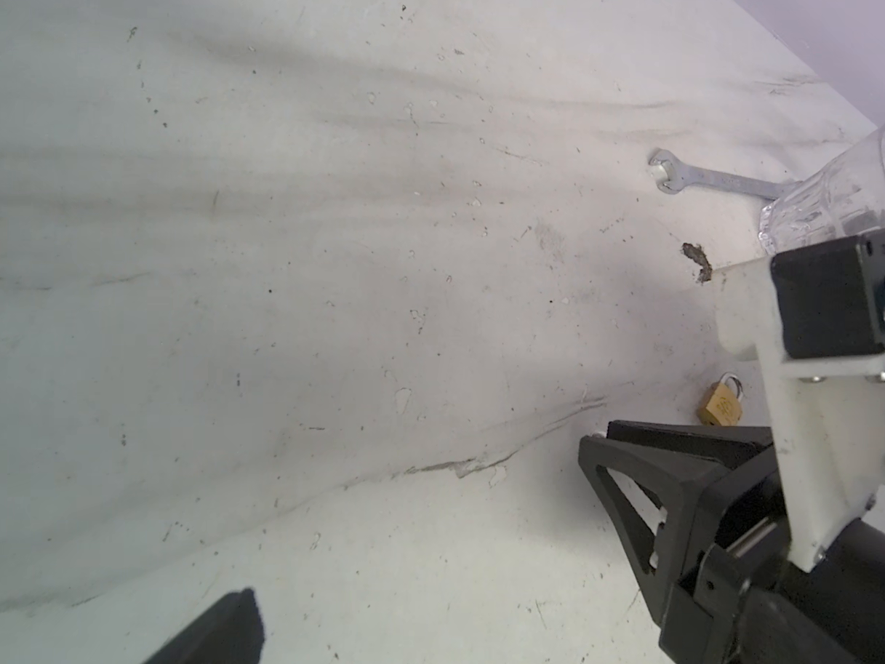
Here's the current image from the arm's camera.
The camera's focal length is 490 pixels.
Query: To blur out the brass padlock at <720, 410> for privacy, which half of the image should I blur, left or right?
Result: right
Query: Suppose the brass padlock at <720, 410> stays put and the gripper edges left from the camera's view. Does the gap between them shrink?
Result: no
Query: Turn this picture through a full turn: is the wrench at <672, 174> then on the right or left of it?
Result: right
